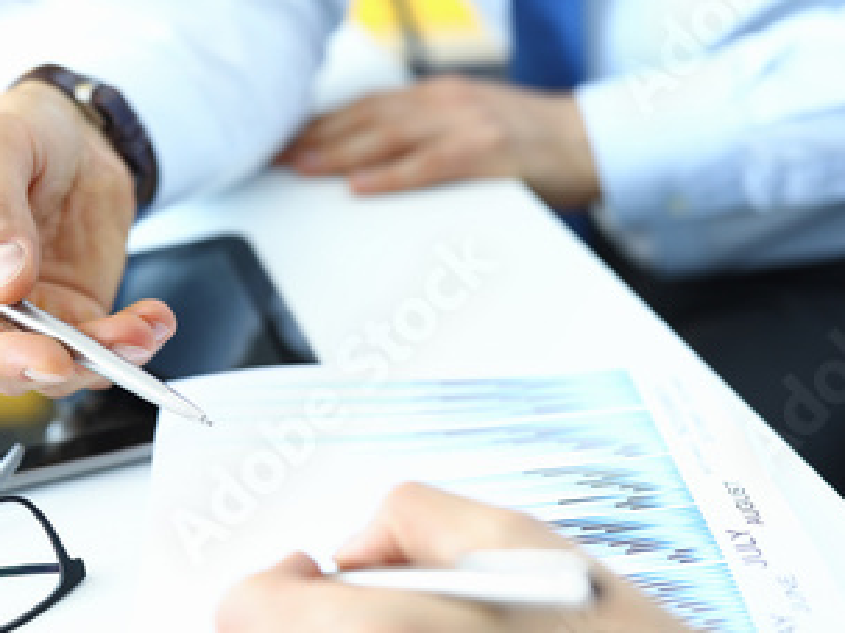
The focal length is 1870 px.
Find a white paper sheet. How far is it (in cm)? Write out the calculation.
Pixel: (475, 447)
Opposite edges: (168, 592), (765, 481)
Apparent size = √((765 - 168)² + (592 - 481)²) = 607 px
Physical size ≈ 19.1 cm
Distance from the camera = focal length × physical size / apparent size = 1870 × 19.1 / 607 = 58.8 cm
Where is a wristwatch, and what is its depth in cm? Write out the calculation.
Pixel: (110, 124)
Opposite edges: (54, 65), (157, 191)
Apparent size = √((157 - 54)² + (191 - 65)²) = 163 px
Physical size ≈ 6.6 cm
Distance from the camera = focal length × physical size / apparent size = 1870 × 6.6 / 163 = 75.7 cm
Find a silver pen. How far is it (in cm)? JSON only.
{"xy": [46, 327], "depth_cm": 60.6}
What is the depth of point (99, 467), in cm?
63.4
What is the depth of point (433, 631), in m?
0.47
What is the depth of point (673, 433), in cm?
60.8
